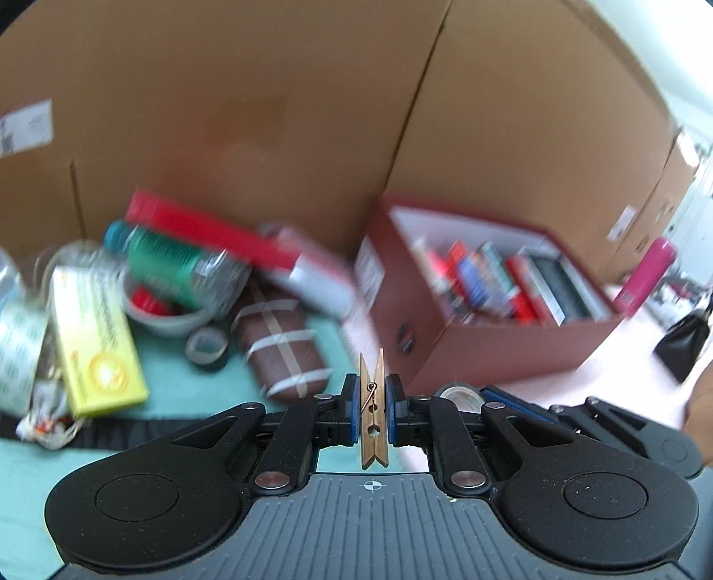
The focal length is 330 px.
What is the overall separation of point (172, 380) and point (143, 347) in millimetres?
48

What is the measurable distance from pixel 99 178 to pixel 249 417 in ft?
0.983

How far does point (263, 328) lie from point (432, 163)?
0.842 feet

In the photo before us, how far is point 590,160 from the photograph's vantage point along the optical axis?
16.57 inches

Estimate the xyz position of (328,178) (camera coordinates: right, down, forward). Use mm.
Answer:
(-44, -130, 329)

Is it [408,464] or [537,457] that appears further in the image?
[408,464]

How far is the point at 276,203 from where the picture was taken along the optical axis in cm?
32.6

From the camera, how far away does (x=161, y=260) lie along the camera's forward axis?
0.217 meters

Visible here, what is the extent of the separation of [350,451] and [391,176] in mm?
282

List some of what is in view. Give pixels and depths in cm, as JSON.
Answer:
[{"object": "dark red container box", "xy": [504, 353], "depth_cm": 27.2}, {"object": "green bottle", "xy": [170, 259], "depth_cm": 21.6}, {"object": "red-and-white carton", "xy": [268, 250], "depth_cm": 24.0}, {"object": "pink bottle", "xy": [644, 277], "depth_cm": 52.6}, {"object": "wooden clothespin", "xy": [373, 431], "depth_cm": 11.9}, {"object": "brown football", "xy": [285, 348], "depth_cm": 26.0}]

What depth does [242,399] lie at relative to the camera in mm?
252

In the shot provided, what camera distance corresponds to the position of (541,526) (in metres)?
0.043

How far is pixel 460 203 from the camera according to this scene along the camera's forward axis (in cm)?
40.8

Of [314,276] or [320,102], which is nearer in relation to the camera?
[320,102]

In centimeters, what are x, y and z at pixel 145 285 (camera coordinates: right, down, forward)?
(-19.5, -1.6, 24.2)

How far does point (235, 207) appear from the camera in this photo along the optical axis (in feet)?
1.017

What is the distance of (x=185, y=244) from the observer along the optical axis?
220 mm

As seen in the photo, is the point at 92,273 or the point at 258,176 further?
the point at 258,176
